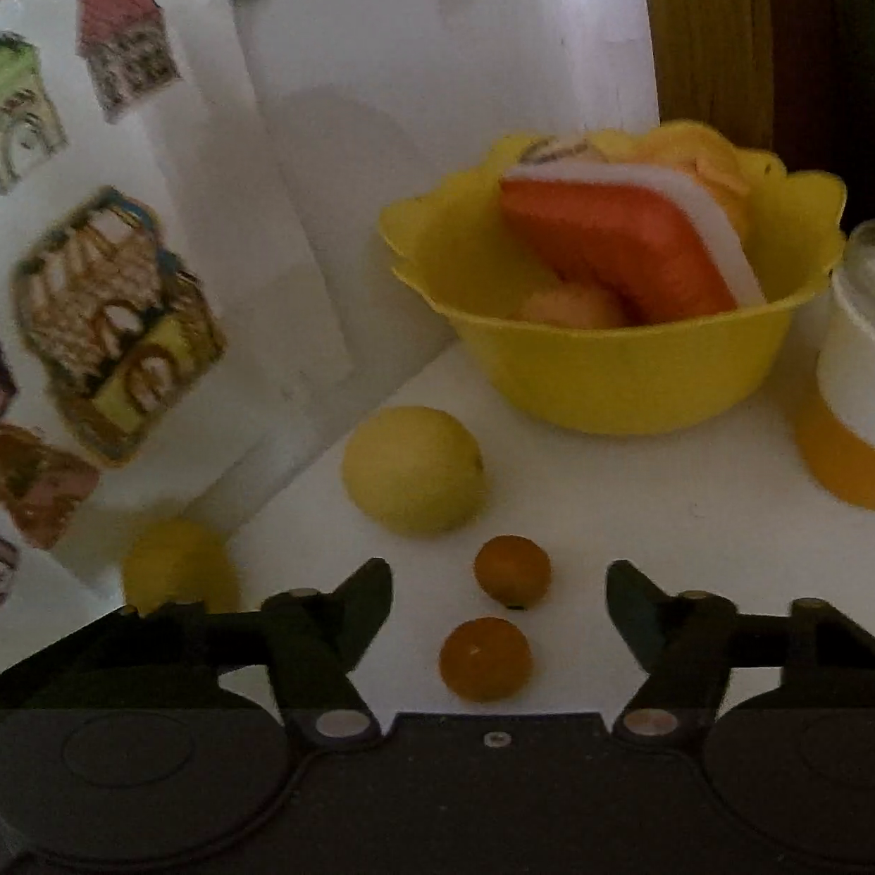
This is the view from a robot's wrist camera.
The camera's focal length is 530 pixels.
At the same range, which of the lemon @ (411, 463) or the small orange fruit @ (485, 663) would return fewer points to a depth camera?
the small orange fruit

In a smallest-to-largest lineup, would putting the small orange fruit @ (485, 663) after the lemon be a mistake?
yes

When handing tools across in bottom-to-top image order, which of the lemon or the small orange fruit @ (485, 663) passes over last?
the lemon

